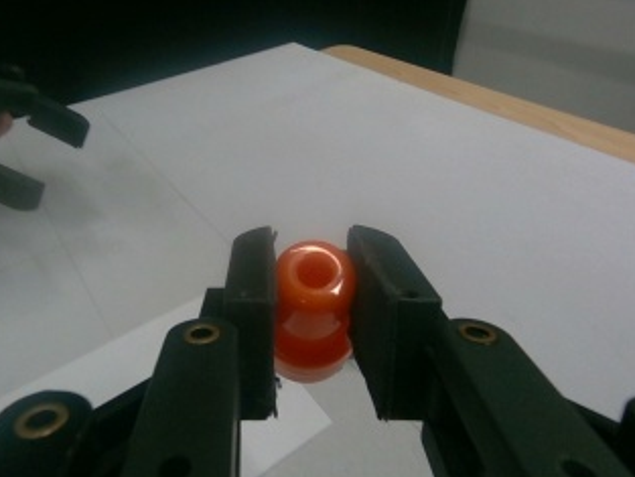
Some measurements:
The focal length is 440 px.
Checking: how far is the spot at 577,376 from my camera right now? Use cm.
Answer:
22.1 centimeters.
What depth would a depth sensor at the camera report for the spot at 226,212? Use cm.
Answer:
32.0 centimeters.
Of the spot at 627,177 and the spot at 558,374, is the latter farther from the camera?
Answer:
No.
Which is nearer to the camera, would you say: the spot at 469,78 or the spot at 315,404?
Answer:
The spot at 315,404.
Find the distance between the spot at 633,90 and the camera. Use cm.
Answer:
139.3 centimeters.
Estimate the distance that separates the spot at 315,404 and the spot at 558,374. Use cm.
Answer:
11.7 centimeters.
